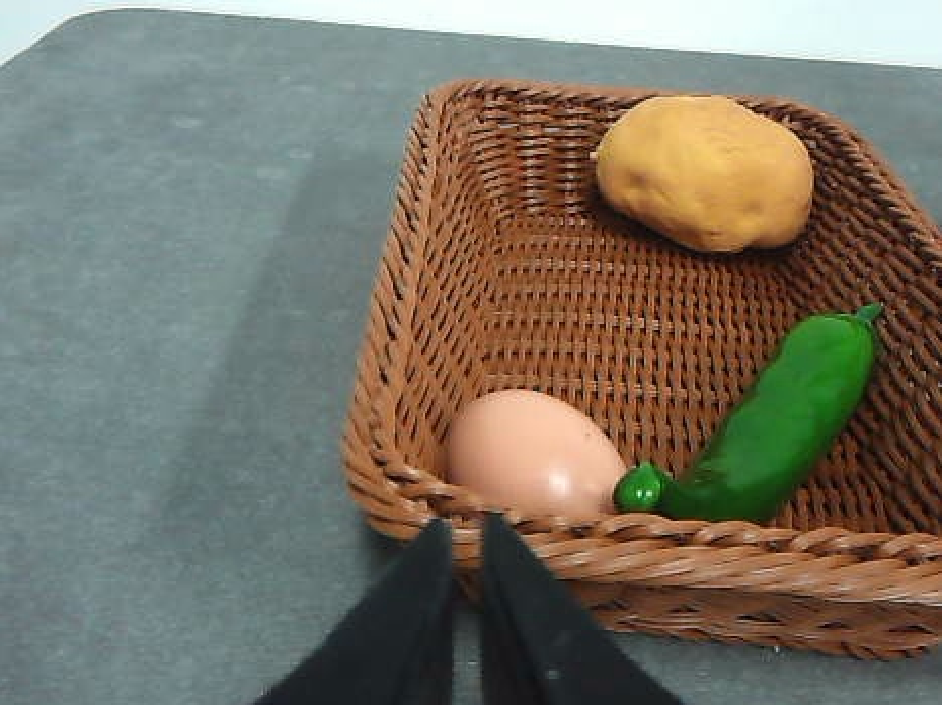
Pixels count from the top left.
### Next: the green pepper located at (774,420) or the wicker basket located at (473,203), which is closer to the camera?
green pepper

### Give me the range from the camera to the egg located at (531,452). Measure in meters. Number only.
0.251

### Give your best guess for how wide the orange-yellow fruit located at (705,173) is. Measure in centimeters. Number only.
6.4

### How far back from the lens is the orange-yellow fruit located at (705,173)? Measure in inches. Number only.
14.7

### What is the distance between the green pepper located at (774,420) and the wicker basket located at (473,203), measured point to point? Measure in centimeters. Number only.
17.6

